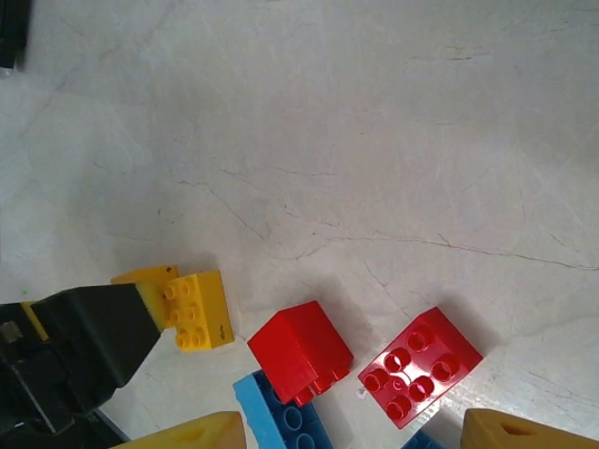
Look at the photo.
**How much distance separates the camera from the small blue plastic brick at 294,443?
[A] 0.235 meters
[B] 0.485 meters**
[A] 0.235 meters

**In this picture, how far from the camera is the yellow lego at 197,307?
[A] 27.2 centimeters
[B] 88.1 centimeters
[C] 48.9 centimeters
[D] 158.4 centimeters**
[A] 27.2 centimeters

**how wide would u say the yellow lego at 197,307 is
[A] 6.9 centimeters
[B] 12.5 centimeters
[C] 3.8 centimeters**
[C] 3.8 centimeters

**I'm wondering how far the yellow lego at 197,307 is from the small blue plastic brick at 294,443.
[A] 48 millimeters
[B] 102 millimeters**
[B] 102 millimeters

